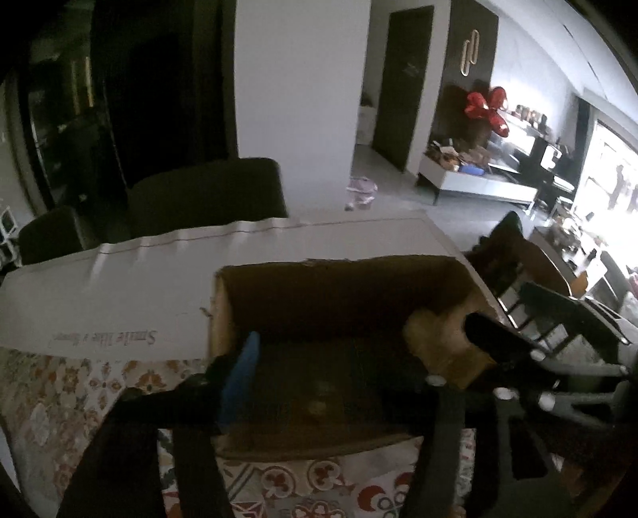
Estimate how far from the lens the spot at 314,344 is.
299 mm
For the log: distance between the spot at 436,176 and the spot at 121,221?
2524 mm
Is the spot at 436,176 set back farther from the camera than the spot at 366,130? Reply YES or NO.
NO
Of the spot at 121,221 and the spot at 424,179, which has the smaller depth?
The spot at 121,221
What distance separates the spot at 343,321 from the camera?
272 mm
